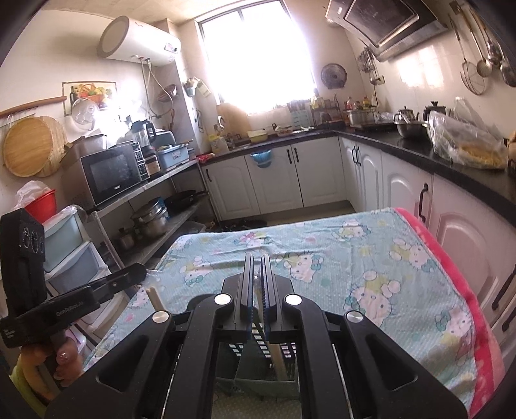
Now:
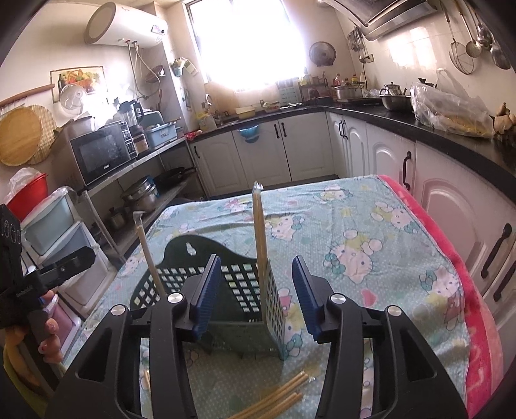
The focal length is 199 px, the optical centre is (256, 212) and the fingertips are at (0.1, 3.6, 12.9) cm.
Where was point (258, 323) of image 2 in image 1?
[284, 381]
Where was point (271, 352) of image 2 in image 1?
[293, 397]
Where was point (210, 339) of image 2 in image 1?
[231, 384]
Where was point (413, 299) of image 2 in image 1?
[428, 340]
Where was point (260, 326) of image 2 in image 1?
[288, 383]
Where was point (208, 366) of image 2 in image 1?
[228, 407]
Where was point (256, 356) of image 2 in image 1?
[277, 399]
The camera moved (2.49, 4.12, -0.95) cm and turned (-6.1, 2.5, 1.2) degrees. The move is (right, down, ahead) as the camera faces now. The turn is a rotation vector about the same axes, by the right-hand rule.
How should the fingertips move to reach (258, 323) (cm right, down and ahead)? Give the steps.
Match in image 1: (284, 381)
Lens distortion: too large to triangulate
Depth by eye: about 15.4 cm
Right of the camera: about 0.2 cm
Down from the camera: about 9.7 cm
From the fingertips = (right, down, depth) - fingertips = (0.2, 9.7, 15.4) - (0.1, 3.6, 12.9) = (0.1, 6.1, 2.5) cm
Is that point where the fingertips would close? no
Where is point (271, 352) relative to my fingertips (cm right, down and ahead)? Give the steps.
Match in image 1: (293, 397)
Lens distortion: too large to triangulate
Depth by eye: about 20.3 cm
Right of the camera: about 1.9 cm
Down from the camera: about 17.7 cm
From the fingertips = (right, down, depth) - fingertips = (1.9, 17.7, 20.3) - (0.1, 3.6, 12.9) = (1.8, 14.1, 7.4) cm
Is that point where the fingertips would close? no
